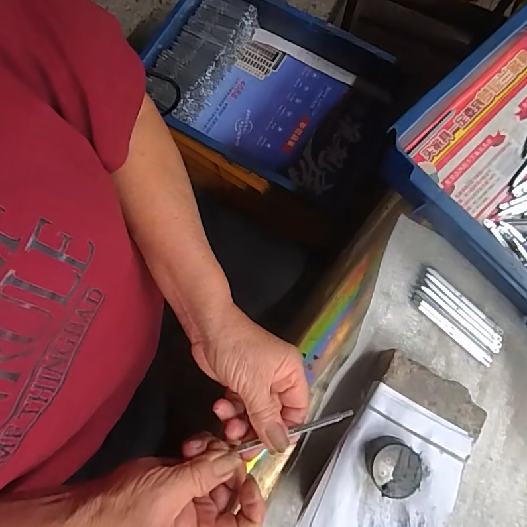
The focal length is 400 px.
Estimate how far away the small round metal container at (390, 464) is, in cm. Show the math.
Opposite edges: (394, 437), (394, 500)
Real size ≈ 4.9 cm
Apparent size = 500 - 437 = 63 px
Depth = focal length * real size / apparent size = 400 * 4.9 / 63 = 31.1 cm
